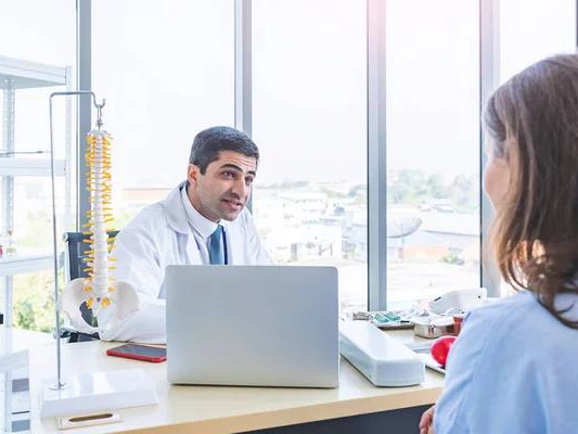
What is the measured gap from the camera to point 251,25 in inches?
118

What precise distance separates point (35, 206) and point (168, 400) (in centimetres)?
171

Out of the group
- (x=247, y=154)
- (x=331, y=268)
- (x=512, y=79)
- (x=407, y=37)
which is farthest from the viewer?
(x=407, y=37)

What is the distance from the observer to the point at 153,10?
2.82 m

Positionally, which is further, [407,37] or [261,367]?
[407,37]

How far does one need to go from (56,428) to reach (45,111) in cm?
186

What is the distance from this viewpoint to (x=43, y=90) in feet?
8.60

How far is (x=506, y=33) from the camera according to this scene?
3.46 meters

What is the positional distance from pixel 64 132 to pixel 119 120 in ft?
0.89

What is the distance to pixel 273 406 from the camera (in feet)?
3.93

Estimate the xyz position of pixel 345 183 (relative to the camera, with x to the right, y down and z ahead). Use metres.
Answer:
(0.29, -0.17, 3.18)

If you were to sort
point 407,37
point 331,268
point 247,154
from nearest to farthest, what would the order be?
point 331,268 → point 247,154 → point 407,37

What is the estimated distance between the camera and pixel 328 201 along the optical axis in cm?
316

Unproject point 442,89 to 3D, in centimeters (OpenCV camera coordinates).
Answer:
(84, -69, 333)

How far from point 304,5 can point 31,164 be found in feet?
5.07

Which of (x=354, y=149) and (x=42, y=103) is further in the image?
(x=354, y=149)

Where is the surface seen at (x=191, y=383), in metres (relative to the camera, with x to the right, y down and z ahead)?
(-0.21, 0.35, 1.31)

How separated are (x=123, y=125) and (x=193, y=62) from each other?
46 cm

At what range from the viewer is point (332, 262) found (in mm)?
3215

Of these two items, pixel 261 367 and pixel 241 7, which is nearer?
pixel 261 367

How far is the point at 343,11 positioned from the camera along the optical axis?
10.3 ft

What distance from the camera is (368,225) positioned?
10.5 ft

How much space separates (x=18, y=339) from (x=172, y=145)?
1061 mm
